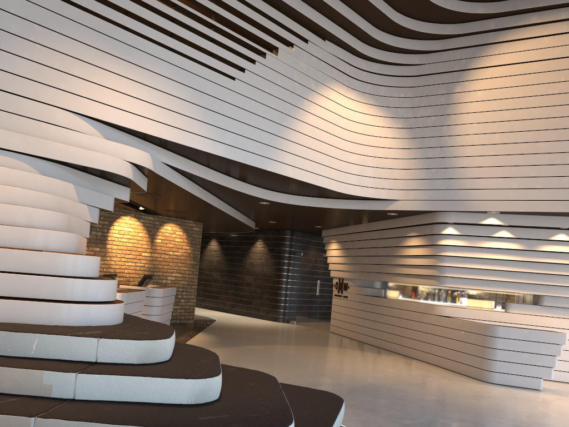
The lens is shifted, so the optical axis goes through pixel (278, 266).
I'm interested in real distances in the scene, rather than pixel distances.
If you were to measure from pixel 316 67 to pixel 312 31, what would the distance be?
0.54 metres

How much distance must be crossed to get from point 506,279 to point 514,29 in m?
4.01

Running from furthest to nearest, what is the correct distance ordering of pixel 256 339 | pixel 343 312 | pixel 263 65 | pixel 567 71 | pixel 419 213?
pixel 343 312, pixel 256 339, pixel 419 213, pixel 567 71, pixel 263 65

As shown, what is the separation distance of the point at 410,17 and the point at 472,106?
69.5 inches

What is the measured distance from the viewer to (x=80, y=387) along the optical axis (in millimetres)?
2957

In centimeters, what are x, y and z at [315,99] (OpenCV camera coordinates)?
(57, -262, 771)

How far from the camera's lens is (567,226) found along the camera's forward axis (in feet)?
25.2

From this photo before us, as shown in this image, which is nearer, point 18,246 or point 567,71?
point 18,246

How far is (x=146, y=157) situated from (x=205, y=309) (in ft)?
35.5

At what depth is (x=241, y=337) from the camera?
34.2 ft

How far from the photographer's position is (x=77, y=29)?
4.96 meters

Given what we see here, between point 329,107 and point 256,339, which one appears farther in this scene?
point 256,339

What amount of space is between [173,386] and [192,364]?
44 cm

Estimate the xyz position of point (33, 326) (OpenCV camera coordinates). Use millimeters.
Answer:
(-1712, 416, 3421)

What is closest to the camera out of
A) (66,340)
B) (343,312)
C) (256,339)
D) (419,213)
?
(66,340)

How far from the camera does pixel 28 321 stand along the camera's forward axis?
350 centimetres

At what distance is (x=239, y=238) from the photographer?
15.5 m

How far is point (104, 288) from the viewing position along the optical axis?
12.8ft

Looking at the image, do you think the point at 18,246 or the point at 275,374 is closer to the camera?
the point at 18,246

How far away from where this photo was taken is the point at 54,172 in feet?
16.1

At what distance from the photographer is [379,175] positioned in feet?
28.1

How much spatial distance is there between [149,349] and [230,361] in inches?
172

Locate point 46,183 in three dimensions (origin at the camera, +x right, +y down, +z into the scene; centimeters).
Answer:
(-222, -79, 467)
